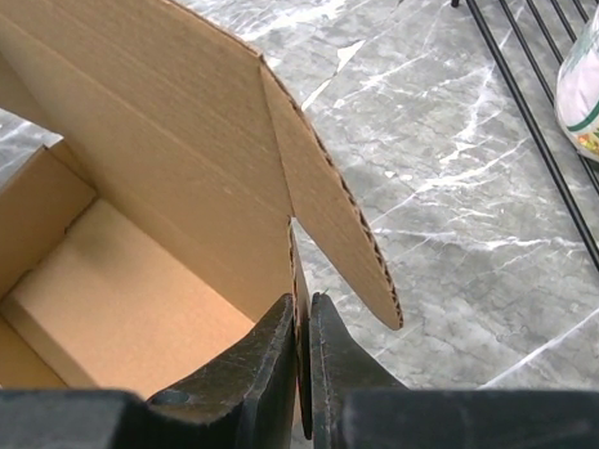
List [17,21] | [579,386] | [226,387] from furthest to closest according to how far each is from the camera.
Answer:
[579,386]
[17,21]
[226,387]

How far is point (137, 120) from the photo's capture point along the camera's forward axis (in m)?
0.17

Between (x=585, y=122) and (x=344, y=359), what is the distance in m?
0.22

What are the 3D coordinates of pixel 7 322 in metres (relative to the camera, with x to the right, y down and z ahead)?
(-0.160, 0.054, 0.280)

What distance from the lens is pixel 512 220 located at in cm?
27.6

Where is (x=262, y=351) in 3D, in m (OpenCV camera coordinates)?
(-0.007, 0.025, 0.099)

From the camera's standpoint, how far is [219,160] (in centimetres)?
14.8

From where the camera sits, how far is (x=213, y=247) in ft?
0.71

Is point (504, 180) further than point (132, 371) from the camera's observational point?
Yes

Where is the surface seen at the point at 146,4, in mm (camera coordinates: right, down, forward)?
(-34, -49, 115)

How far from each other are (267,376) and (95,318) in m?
0.22

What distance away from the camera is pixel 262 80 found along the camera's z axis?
0.353 ft

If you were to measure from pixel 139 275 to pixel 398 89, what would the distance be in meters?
0.19

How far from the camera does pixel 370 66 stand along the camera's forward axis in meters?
0.32

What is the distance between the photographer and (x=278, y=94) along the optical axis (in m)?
0.11

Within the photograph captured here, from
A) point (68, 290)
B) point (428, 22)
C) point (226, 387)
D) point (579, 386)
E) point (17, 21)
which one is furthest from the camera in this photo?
point (428, 22)

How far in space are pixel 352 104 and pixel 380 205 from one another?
0.228 ft

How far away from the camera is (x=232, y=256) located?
20.8 centimetres

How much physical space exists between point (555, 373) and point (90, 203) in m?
0.27

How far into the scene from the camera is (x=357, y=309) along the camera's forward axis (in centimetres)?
26.7

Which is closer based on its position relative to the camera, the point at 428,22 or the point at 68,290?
the point at 68,290

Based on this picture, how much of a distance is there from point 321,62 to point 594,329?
22.3cm

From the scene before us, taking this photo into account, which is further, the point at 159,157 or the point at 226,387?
the point at 159,157
